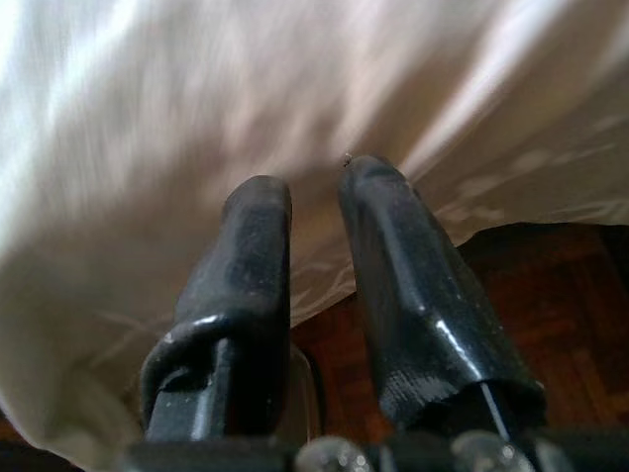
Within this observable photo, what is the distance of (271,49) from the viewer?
9.2 cm

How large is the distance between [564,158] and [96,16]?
0.179m

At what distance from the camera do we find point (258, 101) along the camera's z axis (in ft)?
0.322

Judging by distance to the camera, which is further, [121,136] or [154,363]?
[121,136]

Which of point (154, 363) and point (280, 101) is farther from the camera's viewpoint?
point (280, 101)

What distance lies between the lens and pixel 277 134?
0.103m

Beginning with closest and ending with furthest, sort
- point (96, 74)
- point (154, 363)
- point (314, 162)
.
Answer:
point (154, 363), point (96, 74), point (314, 162)

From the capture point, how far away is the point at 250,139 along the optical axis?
0.102 m

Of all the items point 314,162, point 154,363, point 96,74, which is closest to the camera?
point 154,363

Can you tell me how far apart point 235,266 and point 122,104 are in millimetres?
58

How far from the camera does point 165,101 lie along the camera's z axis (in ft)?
0.313

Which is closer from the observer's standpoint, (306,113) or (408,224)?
(408,224)

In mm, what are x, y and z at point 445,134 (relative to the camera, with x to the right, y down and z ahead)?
(37, -29, 112)

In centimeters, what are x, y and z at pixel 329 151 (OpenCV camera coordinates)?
(0.4, -2.3, 10.7)

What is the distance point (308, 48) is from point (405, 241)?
0.185 feet

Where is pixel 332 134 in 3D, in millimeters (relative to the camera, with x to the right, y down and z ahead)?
(5, -27, 105)

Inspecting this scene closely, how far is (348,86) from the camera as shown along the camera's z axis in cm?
9.9

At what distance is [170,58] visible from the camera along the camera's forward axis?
86 millimetres

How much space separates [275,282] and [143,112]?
0.201ft

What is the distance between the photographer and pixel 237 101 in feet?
0.319

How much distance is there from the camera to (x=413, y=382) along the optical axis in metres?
0.062

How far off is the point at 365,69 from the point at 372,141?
0.019 meters
